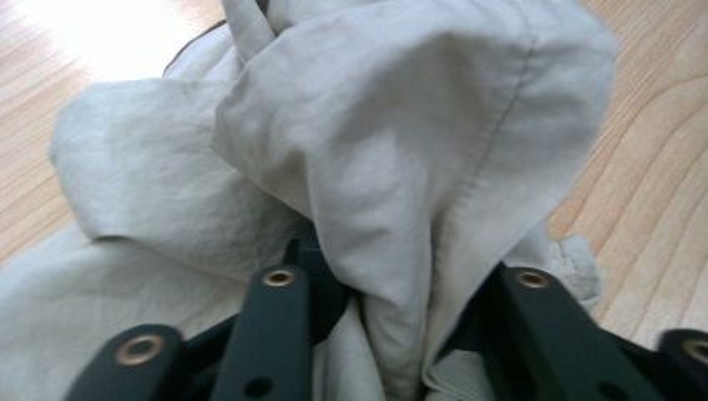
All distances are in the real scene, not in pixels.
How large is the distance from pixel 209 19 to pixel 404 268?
0.168 metres

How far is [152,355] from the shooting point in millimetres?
54

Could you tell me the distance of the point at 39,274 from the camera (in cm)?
9.8

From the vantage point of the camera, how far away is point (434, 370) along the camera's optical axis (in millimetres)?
78

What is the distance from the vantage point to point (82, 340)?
0.097 meters

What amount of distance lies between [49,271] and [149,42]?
4.79 inches

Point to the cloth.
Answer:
[401,159]

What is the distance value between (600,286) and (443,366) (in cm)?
6.2

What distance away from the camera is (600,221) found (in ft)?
0.409

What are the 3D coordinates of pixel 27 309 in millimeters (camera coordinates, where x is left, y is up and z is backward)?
(87, -29, -96)

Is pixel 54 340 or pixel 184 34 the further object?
pixel 184 34

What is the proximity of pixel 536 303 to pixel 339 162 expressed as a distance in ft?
0.142

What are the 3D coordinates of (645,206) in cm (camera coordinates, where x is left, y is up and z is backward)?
(-10.3, -0.2, -12.7)

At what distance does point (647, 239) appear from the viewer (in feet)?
0.398

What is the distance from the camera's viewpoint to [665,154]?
0.444 ft

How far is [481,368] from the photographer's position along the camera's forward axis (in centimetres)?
7.7

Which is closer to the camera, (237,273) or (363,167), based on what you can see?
(363,167)

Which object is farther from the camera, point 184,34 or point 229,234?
point 184,34
